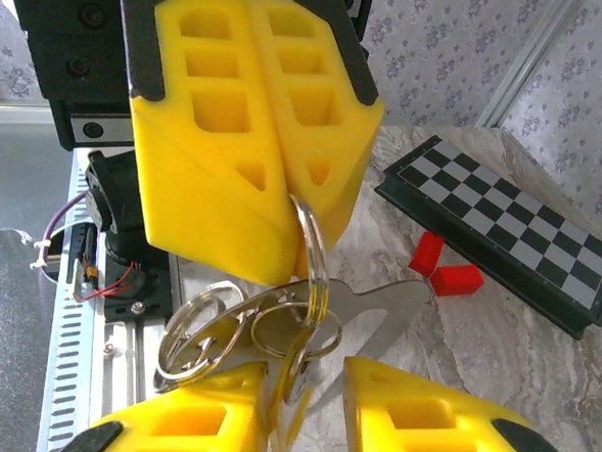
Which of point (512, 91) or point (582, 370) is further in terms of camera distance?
point (512, 91)

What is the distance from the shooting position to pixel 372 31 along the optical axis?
2.290ft

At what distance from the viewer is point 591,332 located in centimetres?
54.5

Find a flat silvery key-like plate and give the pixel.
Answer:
(388, 301)

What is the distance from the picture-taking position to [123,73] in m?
0.114

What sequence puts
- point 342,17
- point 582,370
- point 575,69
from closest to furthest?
1. point 342,17
2. point 582,370
3. point 575,69

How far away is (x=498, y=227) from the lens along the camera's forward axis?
0.589 metres

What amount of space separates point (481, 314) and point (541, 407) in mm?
123

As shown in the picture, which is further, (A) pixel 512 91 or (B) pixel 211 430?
(A) pixel 512 91

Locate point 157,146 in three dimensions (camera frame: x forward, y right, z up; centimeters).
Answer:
(6.9, -2.5, 1.4)

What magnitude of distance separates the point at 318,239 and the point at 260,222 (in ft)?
0.034

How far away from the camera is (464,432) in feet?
0.198

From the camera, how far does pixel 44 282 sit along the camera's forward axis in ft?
1.439

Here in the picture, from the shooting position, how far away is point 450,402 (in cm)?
6.9

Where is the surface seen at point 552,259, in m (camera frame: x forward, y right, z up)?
(0.567, 0.361, -0.048)

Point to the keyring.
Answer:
[314, 250]

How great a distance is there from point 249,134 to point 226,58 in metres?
0.020

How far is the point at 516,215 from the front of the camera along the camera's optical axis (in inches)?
24.37

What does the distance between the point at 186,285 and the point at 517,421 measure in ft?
1.447
